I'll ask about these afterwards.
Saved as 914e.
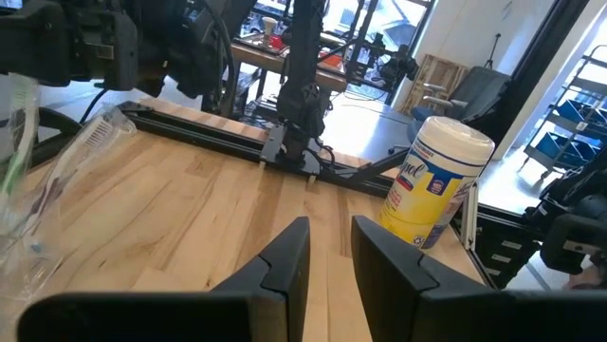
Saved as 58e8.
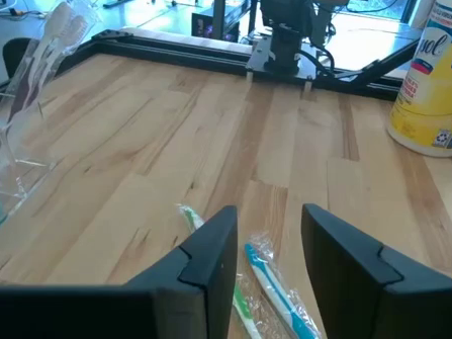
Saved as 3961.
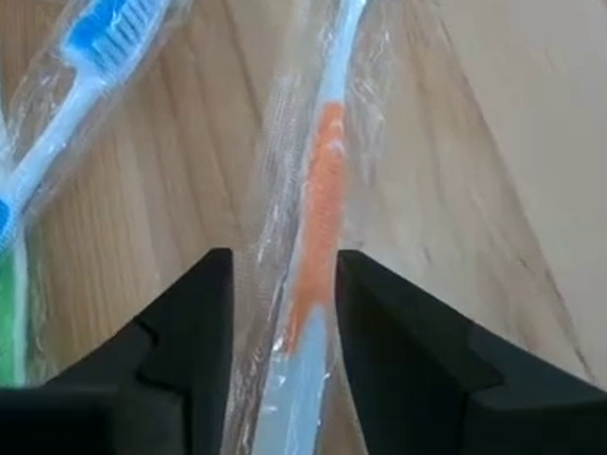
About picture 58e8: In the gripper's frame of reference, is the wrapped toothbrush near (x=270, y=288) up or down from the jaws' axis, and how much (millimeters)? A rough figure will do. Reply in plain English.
From the hand camera's perspective, the wrapped toothbrush near (x=270, y=288) is offset from the gripper centerline by 130 mm down.
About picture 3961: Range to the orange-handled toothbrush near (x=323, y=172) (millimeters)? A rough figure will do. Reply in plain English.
The photo places the orange-handled toothbrush near (x=323, y=172) at a depth of 140 mm.
